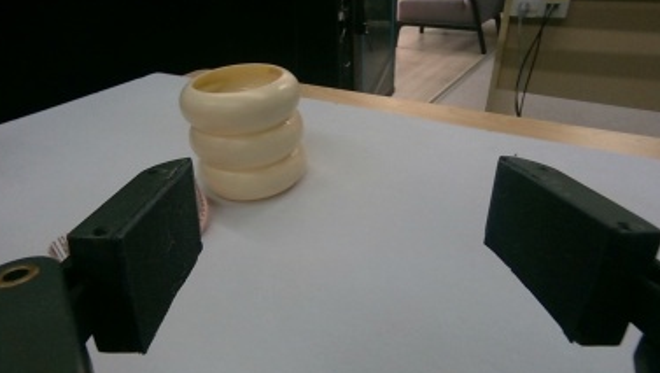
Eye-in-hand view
nearer item, the mug near [244, 130] vs the spot at pixel [541, 335]: the spot at pixel [541, 335]
nearer item, the spot at pixel [601, 370] vs the spot at pixel [9, 151]: the spot at pixel [601, 370]
nearer item, the spot at pixel [394, 32] vs the spot at pixel [576, 198]: the spot at pixel [576, 198]
camera depth of the spot at pixel [296, 121]: 334mm
